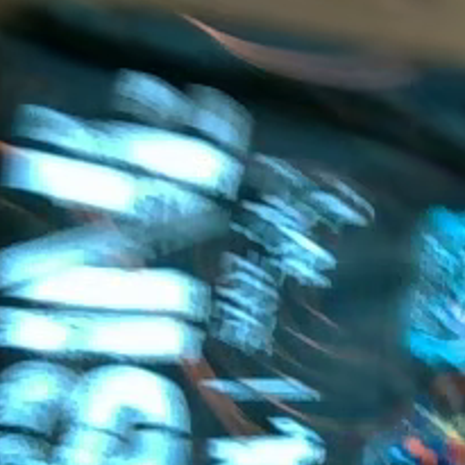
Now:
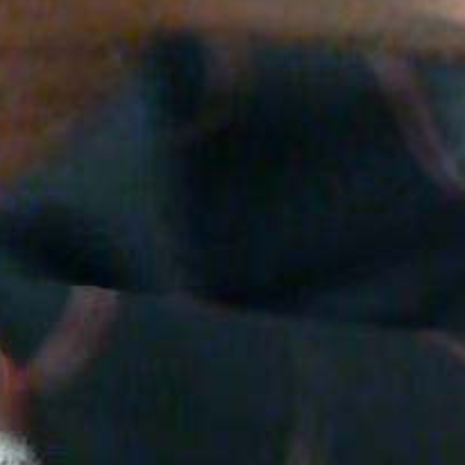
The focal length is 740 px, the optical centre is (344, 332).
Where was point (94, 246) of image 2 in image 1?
[1, 49]
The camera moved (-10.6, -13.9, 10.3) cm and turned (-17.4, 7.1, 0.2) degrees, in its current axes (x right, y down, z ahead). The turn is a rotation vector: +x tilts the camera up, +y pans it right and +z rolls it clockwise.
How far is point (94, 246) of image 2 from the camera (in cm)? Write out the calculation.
Match in image 1: (1, 49)
Lens distortion: small
With the camera's turn undone = (1, 49) rotated by (17.4, -7.1, -0.2) degrees = (-205, -290)
Parallax in y = -290 - 246 = -536 px
Pixels from centre = -290 - 332 = -622 px
Depth = (focal length · move down - pixels from centre · move ahead) / parallax = (740 · (-13.9) - (-622) · 10.3) / (-536) = (-10286 - (-6406.6)) / (-536) = -3879.4 / (-536) = 7.2 cm
